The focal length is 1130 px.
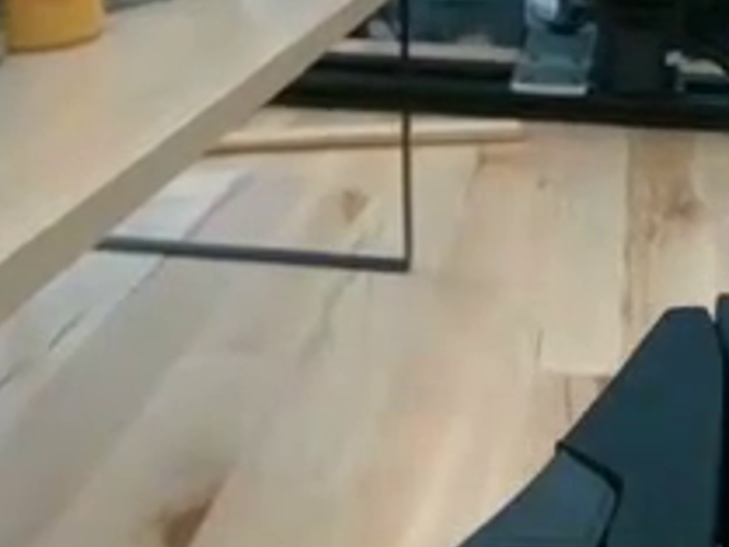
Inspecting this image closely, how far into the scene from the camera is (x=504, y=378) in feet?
1.449

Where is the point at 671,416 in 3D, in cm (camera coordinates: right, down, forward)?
(2.1, 1.0, 7.7)

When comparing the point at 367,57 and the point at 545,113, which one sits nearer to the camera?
the point at 545,113

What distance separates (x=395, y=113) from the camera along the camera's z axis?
0.747m

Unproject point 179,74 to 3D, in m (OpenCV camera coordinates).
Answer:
(-0.051, -0.057, 0.337)

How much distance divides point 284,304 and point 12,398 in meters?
0.109

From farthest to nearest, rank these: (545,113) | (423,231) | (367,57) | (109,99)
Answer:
(367,57)
(545,113)
(423,231)
(109,99)

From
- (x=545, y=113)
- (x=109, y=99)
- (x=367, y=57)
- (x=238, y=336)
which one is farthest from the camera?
(x=367, y=57)

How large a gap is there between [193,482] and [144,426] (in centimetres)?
3.9

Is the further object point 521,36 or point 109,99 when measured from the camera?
point 521,36

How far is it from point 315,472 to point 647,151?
13.11 inches

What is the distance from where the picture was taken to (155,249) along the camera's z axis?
55.0 centimetres

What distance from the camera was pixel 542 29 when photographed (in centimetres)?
82.7

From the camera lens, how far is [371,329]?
0.478 meters

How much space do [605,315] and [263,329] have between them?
0.141 meters

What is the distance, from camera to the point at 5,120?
30.5cm

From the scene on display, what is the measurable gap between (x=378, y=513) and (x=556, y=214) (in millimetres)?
239

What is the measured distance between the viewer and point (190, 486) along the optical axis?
39.7 centimetres

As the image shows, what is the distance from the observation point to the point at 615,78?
0.732m

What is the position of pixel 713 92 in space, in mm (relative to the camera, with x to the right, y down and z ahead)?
(232, -120, 724)

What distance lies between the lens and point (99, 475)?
406 mm

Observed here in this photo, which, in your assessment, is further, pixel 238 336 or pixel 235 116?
pixel 238 336
